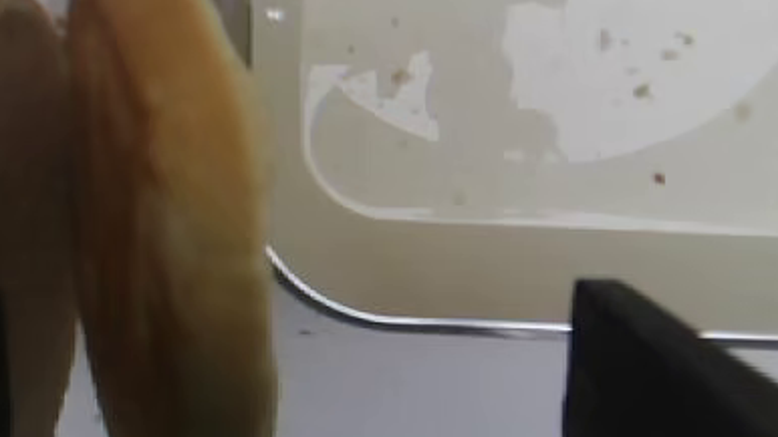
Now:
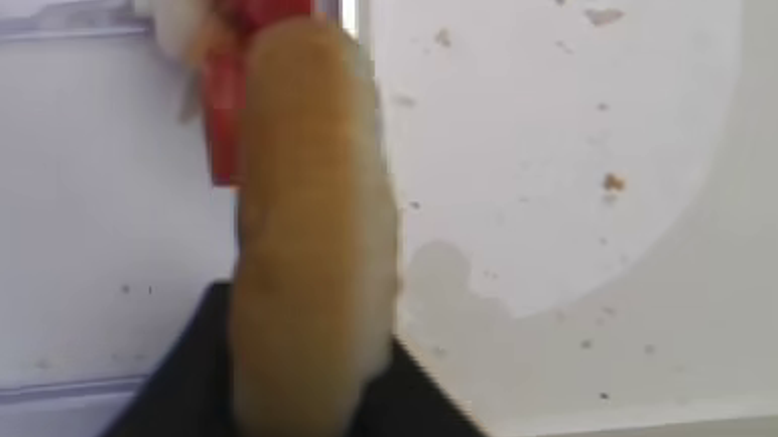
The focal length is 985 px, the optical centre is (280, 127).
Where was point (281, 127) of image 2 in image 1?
moved
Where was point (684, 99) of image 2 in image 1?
out of view
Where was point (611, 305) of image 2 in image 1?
[689, 28]
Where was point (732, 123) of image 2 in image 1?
out of view
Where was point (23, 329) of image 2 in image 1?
out of view
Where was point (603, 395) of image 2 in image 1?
[650, 174]
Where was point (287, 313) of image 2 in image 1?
moved
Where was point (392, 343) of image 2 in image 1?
on the gripper
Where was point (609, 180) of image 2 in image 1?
out of view
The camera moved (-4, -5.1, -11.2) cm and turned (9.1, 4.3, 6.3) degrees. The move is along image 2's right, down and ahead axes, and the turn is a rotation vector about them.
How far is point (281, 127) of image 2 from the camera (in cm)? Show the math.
Match in image 1: it moved, so can't triangulate
Depth by eye ≈ 10.5 cm
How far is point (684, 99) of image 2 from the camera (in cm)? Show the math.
Match in image 1: out of view, so can't triangulate
Depth by eye ≈ 29.1 cm
